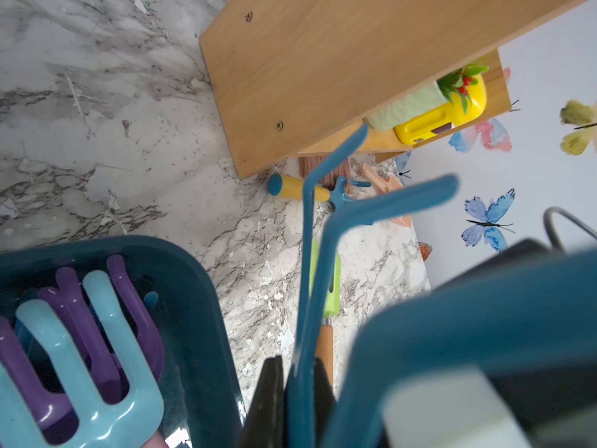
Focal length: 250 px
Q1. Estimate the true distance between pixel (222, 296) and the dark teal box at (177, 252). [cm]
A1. 10.0 centimeters

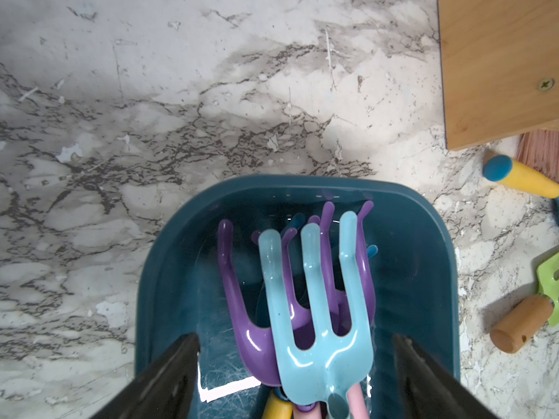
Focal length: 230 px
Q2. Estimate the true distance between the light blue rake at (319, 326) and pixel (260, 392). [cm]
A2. 8.4 centimeters

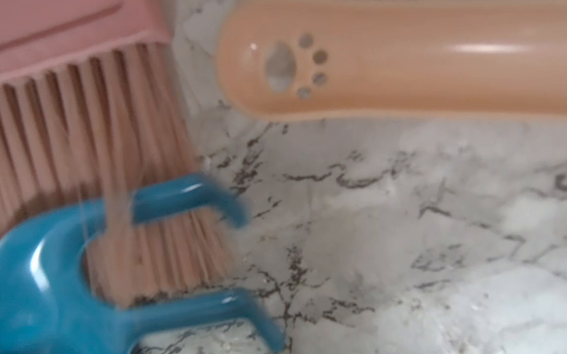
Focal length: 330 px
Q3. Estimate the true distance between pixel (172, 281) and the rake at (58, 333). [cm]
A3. 3.4 centimeters

